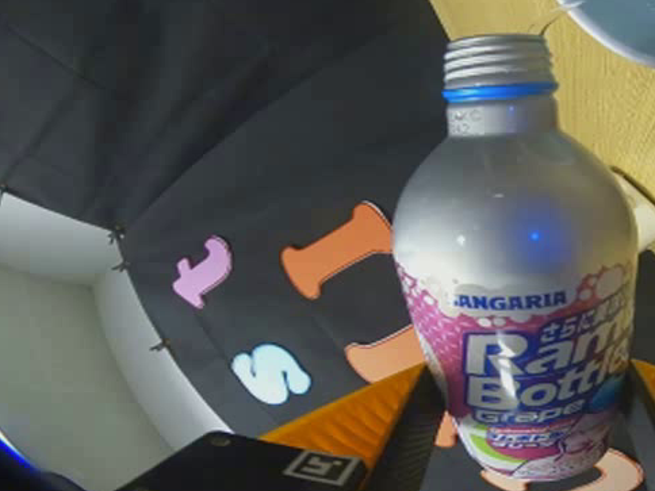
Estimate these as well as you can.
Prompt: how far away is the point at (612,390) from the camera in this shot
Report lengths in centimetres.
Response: 9.7cm

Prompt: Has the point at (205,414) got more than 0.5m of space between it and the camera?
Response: yes

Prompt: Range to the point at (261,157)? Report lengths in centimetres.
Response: 74.5cm

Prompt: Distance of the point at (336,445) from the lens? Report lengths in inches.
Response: 3.8in

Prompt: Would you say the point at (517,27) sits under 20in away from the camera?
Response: yes

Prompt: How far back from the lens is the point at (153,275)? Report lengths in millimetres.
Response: 890mm

